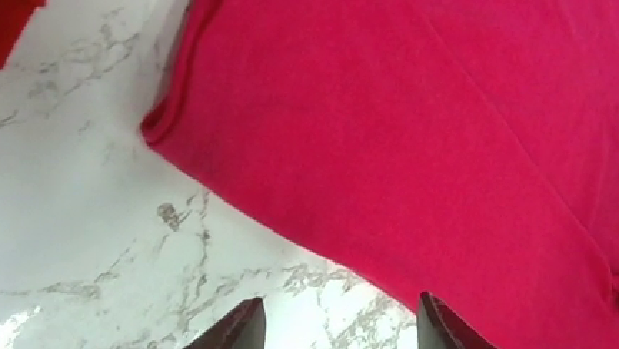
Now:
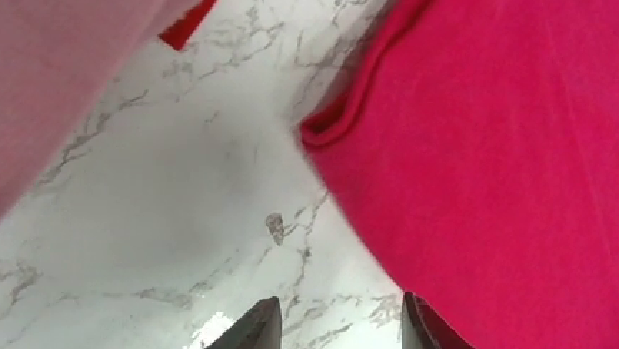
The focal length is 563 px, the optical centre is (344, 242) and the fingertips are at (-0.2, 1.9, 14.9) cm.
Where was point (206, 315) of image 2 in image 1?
[116, 301]
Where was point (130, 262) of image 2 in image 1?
[31, 262]
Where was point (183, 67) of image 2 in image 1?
[48, 86]
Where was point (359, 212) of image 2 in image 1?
[225, 187]
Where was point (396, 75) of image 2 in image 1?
[218, 54]
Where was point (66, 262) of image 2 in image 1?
out of view
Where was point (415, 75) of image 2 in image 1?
[240, 48]
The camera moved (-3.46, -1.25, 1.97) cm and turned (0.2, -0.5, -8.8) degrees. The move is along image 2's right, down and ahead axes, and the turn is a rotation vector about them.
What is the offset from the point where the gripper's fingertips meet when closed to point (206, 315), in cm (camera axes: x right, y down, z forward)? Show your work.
In image 1: (116, 301)
Lens distortion: small
Corrected for the turn = (116, 301) rotated by (-0.2, 0.5, 8.8) degrees = (115, 268)
Parallax in x = 115 - 206 = -91 px
Pixels from centre = 115 - 344 = -229 px
Depth = (focal length × move right - pixels from centre × move ahead) / parallax = (563 × (-3.46) - (-229) × 1.97) / (-91) = (-1947.98 - (-451.13)) / (-91) = -1496.85 / (-91) = 16.4 cm
Right of the camera = (x - centre x) × depth / focal length = (206 - 344) × 16.4 / 563 = -4.0 cm
Down from the camera = (y - centre y) × depth / focal length = (315 - 242) × 16.4 / 563 = 2.1 cm
Offset = (right, down, depth) - fingertips = (-4.0, 2.1, 16.4) - (-0.2, 1.9, 14.9) = (-3.8, 0.2, 1.5) cm
Is that point where the fingertips would close? maybe
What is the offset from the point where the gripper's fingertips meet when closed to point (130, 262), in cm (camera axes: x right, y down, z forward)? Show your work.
In image 1: (31, 262)
Lens distortion: small
Corrected for the turn = (31, 262) rotated by (-0.2, 0.5, 8.8) degrees = (38, 216)
Parallax in x = 38 - 130 = -92 px
Pixels from centre = 38 - 344 = -306 px
Depth = (focal length × move right - pixels from centre × move ahead) / parallax = (563 × (-3.46) - (-306) × 1.97) / (-92) = (-1947.98 - (-602.82)) / (-92) = -1345.16 / (-92) = 14.6 cm
Right of the camera = (x - centre x) × depth / focal length = (130 - 344) × 14.6 / 563 = -5.5 cm
Down from the camera = (y - centre y) × depth / focal length = (262 - 242) × 14.6 / 563 = 0.5 cm
Offset = (right, down, depth) - fingertips = (-5.5, 0.5, 14.6) - (-0.2, 1.9, 14.9) = (-5.3, -1.4, -0.3) cm
Is that point where the fingertips would close? no
